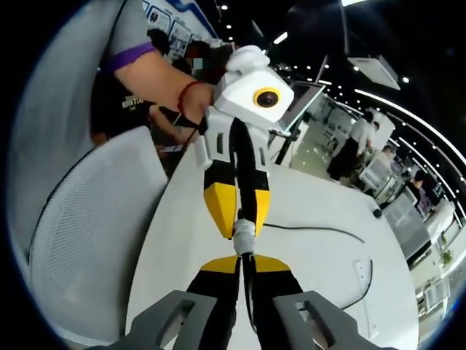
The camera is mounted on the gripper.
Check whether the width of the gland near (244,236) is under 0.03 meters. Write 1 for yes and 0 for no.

1

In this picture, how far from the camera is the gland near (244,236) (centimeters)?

approx. 11.8 centimeters

